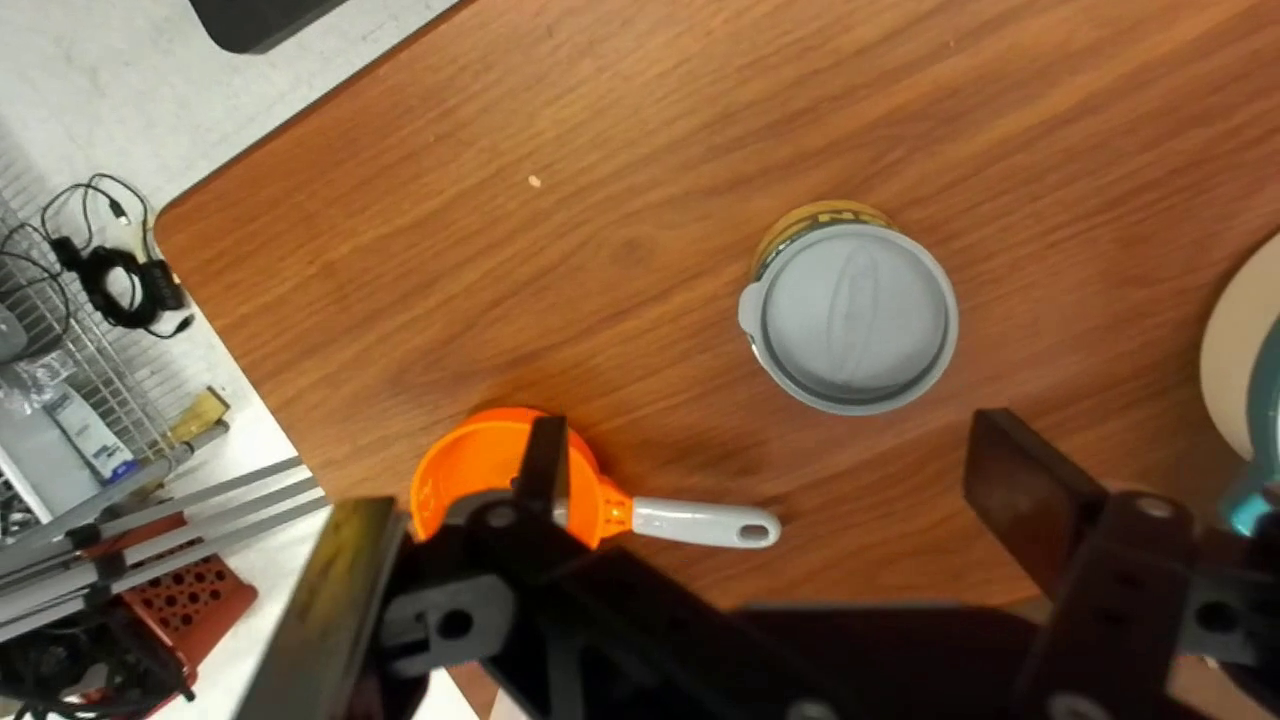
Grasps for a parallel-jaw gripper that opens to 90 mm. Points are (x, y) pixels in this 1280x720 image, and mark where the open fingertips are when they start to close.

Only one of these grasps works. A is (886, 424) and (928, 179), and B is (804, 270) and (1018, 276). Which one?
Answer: A

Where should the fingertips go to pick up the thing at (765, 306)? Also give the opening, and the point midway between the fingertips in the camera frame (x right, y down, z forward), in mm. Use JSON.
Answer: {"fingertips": [[719, 325], [968, 268]], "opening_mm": 89, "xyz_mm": [73, -23, 268]}

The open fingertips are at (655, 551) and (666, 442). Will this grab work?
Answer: Yes

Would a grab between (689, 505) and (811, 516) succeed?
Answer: No

